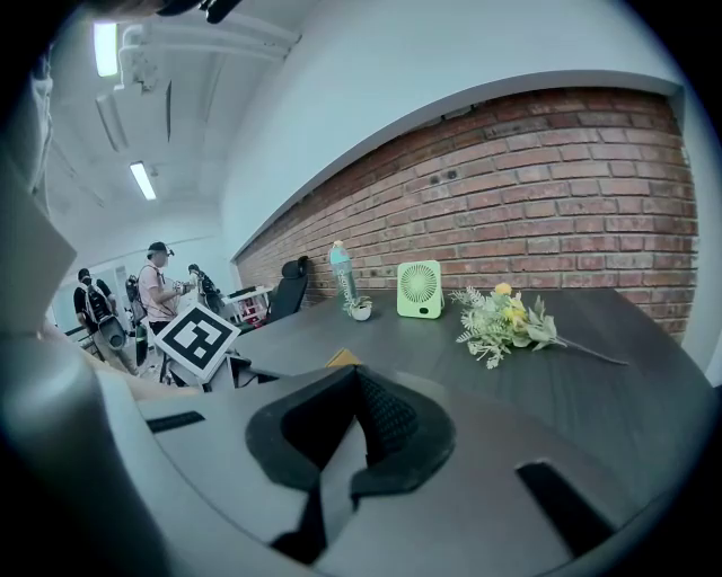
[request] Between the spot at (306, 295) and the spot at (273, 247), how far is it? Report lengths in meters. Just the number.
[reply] 0.74
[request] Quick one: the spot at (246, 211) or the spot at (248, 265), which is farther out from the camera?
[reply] spot at (248, 265)
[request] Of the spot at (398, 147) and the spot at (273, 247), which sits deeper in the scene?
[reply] spot at (273, 247)
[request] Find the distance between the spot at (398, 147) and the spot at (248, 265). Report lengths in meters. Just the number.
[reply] 3.04
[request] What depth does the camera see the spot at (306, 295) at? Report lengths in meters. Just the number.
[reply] 1.48
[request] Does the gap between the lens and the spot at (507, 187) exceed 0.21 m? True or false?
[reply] true
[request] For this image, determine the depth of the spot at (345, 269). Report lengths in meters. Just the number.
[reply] 0.63
